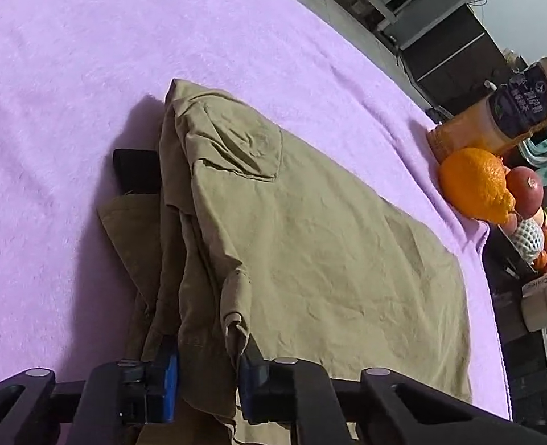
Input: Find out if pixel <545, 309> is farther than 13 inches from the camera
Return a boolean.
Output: true
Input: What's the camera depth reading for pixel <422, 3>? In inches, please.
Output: 83.9
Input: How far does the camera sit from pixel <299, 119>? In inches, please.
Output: 14.5
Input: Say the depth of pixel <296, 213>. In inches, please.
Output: 8.0
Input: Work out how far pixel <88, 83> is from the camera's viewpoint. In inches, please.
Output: 8.7
